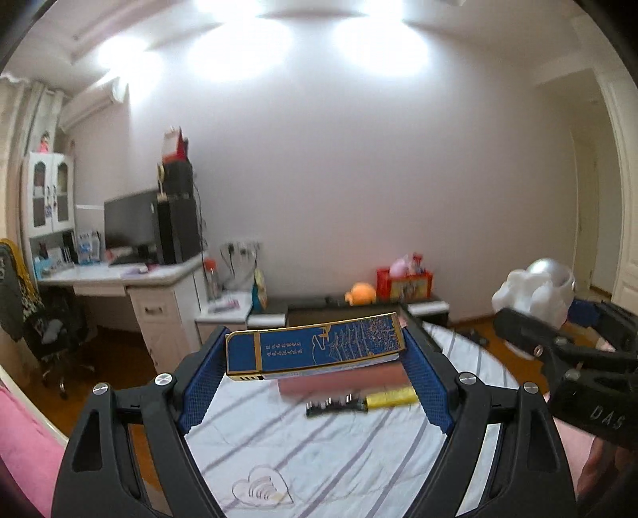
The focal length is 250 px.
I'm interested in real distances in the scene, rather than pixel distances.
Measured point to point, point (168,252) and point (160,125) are 1.0 m apart.
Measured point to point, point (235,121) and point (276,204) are 0.6 m apart.
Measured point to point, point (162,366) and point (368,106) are 2.0 m apart.
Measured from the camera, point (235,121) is 1.3 m away.
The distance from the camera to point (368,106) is 1.4 m.
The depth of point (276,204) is 1.5 m.
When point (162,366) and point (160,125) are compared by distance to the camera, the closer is point (162,366).
